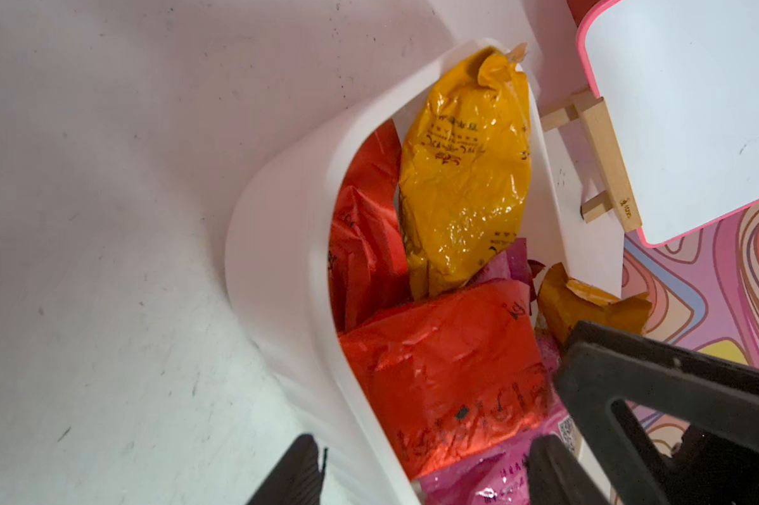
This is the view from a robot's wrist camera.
Input: Report fingertip-to-small wooden stand at column 584, row 107 range.
A. 17.8 cm
B. 32.0 cm
C. 9.9 cm
D. 57.5 cm
Output: B
